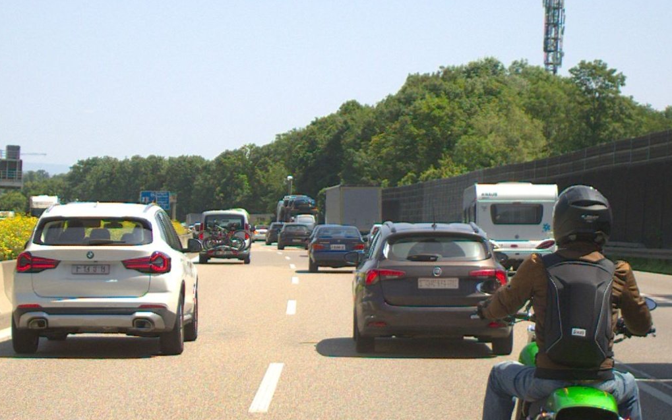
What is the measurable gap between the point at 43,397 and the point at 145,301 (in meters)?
4.59

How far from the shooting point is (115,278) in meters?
23.1

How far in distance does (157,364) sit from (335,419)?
661 centimetres

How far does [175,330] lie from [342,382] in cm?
304

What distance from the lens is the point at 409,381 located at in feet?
70.4

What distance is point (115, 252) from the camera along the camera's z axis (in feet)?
76.5

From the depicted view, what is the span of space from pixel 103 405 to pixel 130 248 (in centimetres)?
522

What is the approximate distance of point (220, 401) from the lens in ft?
62.0

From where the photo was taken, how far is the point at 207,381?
2089cm

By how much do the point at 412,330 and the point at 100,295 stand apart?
336cm

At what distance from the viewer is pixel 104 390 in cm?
1979

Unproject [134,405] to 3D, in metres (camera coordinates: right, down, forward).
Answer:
(-1.65, 1.58, 18.35)

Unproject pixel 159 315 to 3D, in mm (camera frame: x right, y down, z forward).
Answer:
(-1818, 1082, 23270)

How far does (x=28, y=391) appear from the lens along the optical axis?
64.5 ft

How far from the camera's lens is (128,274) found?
76.4ft

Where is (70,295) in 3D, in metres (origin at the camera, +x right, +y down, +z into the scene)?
(-2.76, 0.88, 23.37)

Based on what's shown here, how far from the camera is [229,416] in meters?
17.5
